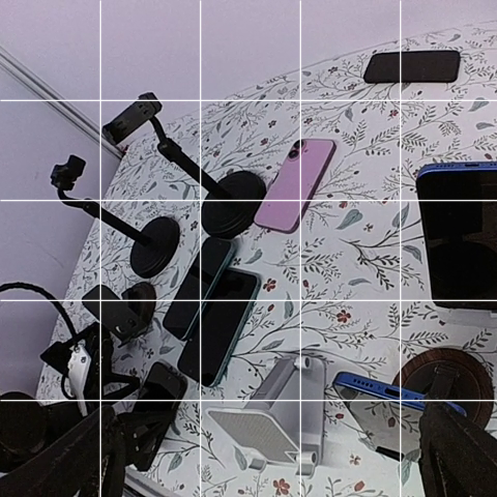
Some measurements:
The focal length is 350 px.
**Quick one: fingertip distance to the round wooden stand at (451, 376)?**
roughly 213 mm

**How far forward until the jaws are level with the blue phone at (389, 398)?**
Roughly 39 mm.

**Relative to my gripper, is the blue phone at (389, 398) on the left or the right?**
Pretty sure it's right.

